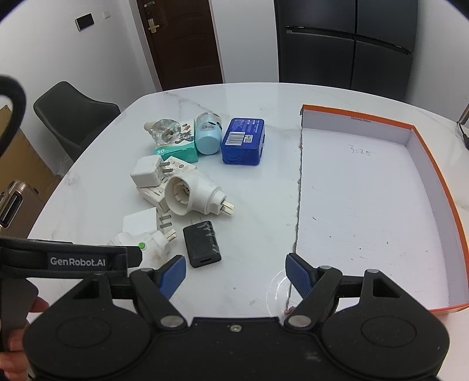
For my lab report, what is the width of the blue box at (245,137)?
~6.3 cm.

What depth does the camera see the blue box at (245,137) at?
~32.5 cm.

